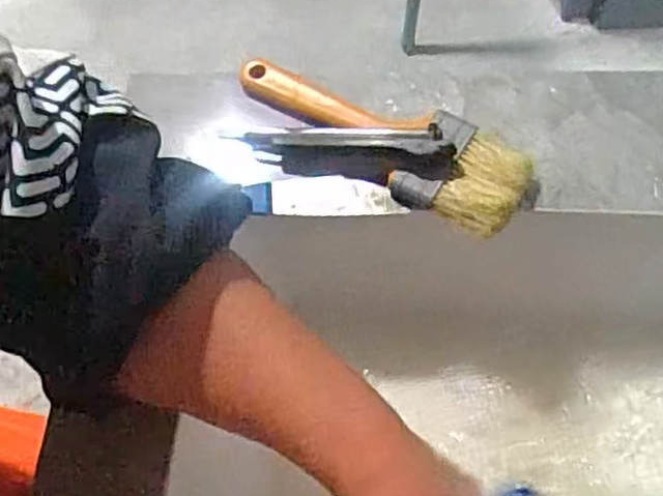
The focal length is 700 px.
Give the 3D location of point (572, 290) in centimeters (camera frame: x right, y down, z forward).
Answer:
(15.7, 2.8, 44.7)

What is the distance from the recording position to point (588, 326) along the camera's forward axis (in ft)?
1.453

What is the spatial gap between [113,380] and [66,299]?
0.044 meters

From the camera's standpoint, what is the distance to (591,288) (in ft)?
1.457

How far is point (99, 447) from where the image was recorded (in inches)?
12.30

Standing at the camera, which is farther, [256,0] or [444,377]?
[256,0]

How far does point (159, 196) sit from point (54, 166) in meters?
0.048

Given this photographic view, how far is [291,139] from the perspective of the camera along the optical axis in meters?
0.394

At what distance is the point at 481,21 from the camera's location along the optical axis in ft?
4.768

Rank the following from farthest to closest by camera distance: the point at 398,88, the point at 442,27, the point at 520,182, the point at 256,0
the point at 256,0, the point at 442,27, the point at 398,88, the point at 520,182

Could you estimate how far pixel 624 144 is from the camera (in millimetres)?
384

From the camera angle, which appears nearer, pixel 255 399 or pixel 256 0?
pixel 255 399

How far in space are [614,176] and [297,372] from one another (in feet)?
0.709

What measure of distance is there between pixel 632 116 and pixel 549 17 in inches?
45.33

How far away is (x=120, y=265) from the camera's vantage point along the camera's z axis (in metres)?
0.263

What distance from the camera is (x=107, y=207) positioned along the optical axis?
25.6 centimetres

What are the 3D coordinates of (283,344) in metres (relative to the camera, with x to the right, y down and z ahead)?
(-0.019, 0.039, 0.286)

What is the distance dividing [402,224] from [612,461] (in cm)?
19.9

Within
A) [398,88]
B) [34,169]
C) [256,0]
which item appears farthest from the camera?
[256,0]

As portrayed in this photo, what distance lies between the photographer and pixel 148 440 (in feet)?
1.021

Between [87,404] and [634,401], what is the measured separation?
0.322 metres

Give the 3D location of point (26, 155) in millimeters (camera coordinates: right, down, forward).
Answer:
(-98, -30, 232)

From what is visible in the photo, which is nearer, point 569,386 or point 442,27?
point 569,386
